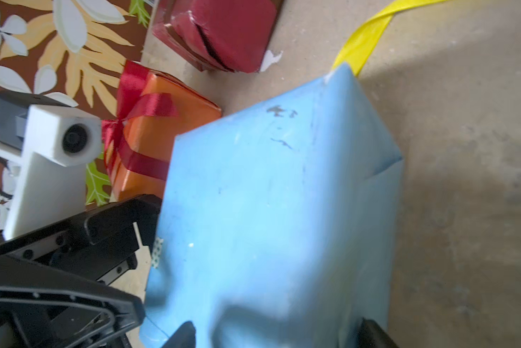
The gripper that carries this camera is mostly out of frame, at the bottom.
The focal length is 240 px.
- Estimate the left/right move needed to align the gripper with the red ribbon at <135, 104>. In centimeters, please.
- 14.8cm to the left to line up with the red ribbon at <135, 104>.
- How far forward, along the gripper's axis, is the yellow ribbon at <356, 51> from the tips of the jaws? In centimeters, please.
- Something like 12.9cm.
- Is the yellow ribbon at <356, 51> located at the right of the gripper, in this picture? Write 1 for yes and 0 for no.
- 1
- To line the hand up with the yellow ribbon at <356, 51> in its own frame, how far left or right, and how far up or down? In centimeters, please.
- To line the gripper up with the yellow ribbon at <356, 51> in its own frame, it should move 5.5cm to the right and 10.0cm up.
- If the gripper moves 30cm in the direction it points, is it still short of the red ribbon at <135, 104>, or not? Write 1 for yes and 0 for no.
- 0
